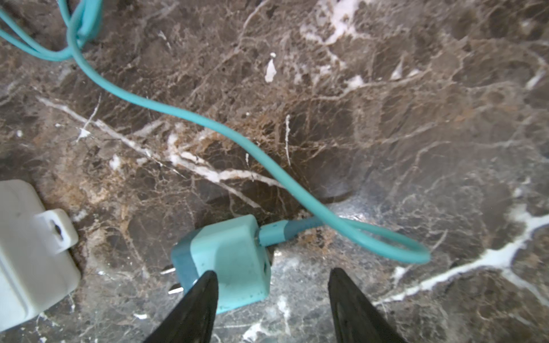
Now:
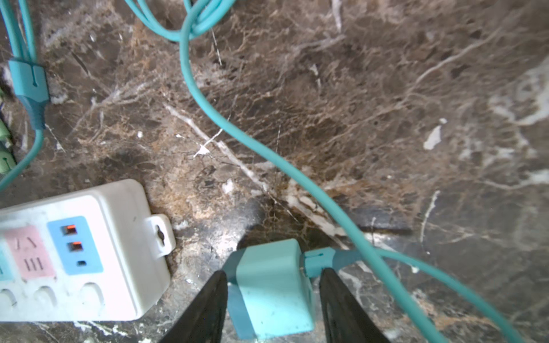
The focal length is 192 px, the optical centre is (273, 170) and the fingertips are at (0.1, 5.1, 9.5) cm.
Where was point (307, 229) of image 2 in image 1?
[195, 183]
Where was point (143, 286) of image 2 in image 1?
[34, 282]
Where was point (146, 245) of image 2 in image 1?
[39, 241]
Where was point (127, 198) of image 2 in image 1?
[8, 197]
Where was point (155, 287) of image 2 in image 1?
[54, 286]
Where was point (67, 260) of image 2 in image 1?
out of view
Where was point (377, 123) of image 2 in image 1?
[224, 69]
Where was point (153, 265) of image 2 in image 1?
[51, 262]
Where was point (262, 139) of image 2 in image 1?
[134, 107]
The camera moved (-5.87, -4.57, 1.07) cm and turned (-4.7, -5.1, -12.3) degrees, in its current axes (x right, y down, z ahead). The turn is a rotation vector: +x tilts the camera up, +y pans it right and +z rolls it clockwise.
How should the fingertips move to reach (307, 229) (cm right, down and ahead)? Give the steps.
In image 1: (195, 183)
Lens distortion: small
Without the rotation = (195, 183) rotated by (4.7, 5.1, 12.3) degrees = (215, 153)
Shift in x = 215 - 307 = -92 px
Pixels from centre = 215 - 273 = -58 px
Depth = (focal length × move right - pixels from centre × move ahead) / shift = (192 × (-5.87) - (-58) × 1.07) / (-92) = (-1127.04 - (-62.06)) / (-92) = -1064.98 / (-92) = 11.6 cm
Right of the camera ≈ 2.1 cm
Down from the camera ≈ 3.3 cm
Offset = (right, down, depth) - fingertips = (2.1, 3.3, 11.6) - (0.1, 5.1, 9.5) = (2.0, -1.8, 2.1) cm
Would the fingertips close on that exact spot? no
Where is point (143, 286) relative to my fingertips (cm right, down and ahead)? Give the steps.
In image 1: (34, 282)
Lens distortion: small
Without the rotation = (34, 282) rotated by (4.7, 5.1, 12.3) degrees = (66, 208)
Shift in y = 208 - 286 = -78 px
Pixels from centre = 208 - 170 = 38 px
Depth = (focal length × move down - pixels from centre × move ahead) / shift = (192 × (-4.57) - 38 × 1.07) / (-78) = (-877.44 - 40.66) / (-78) = -918.1 / (-78) = 11.8 cm
Right of the camera ≈ -8.0 cm
Down from the camera ≈ 6.6 cm
Offset = (right, down, depth) - fingertips = (-8.0, 6.6, 11.8) - (0.1, 5.1, 9.5) = (-8.1, 1.5, 2.3) cm
Would the fingertips close on that exact spot? no
